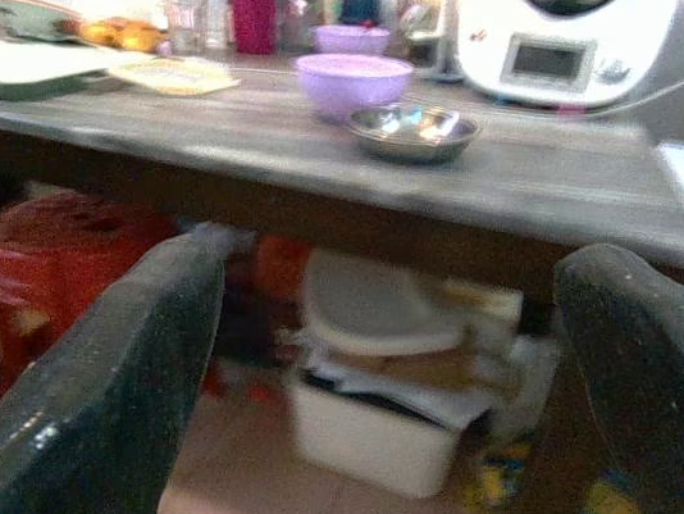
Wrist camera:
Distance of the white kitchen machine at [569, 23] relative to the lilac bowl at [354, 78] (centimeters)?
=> 38.0
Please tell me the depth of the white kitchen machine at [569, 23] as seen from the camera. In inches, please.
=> 28.1
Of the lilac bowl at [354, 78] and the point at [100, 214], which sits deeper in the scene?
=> point at [100, 214]
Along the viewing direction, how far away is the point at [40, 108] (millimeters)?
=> 583
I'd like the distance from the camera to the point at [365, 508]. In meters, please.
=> 0.953
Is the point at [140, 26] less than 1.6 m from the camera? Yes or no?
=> Yes
